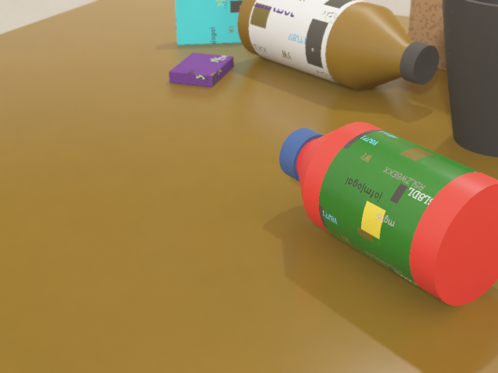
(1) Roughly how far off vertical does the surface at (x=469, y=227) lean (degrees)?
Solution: 0
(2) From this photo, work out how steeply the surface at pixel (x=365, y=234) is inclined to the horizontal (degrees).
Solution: 83
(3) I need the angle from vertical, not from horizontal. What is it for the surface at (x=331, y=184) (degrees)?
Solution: 22
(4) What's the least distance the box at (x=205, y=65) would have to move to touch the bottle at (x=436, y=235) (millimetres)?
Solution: 199
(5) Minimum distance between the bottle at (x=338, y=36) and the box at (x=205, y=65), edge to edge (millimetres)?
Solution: 18
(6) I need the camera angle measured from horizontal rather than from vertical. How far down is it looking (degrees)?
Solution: 27
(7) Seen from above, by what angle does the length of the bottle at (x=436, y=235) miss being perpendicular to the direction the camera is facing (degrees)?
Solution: 53
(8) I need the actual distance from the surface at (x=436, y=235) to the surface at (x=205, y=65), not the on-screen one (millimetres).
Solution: 362
